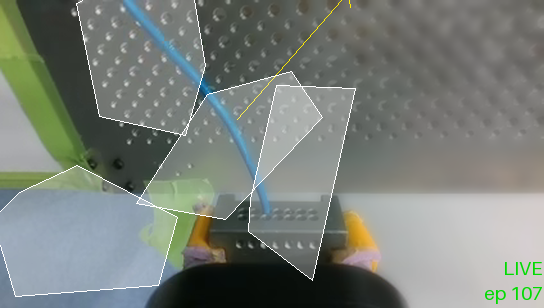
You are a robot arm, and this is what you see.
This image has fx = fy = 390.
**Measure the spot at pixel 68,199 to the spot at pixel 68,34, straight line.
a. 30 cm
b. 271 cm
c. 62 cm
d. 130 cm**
a

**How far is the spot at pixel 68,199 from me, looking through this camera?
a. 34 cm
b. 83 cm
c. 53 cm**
c

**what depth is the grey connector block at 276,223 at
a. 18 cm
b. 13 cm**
b

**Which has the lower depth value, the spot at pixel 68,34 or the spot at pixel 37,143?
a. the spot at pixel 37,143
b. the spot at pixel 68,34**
b

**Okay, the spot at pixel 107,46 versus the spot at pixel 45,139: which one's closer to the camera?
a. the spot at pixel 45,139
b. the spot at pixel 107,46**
b

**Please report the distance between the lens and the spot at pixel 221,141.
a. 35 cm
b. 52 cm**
a

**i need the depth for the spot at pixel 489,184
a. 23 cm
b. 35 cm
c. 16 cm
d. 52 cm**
b

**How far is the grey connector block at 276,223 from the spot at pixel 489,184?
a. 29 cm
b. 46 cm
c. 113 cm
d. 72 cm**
a

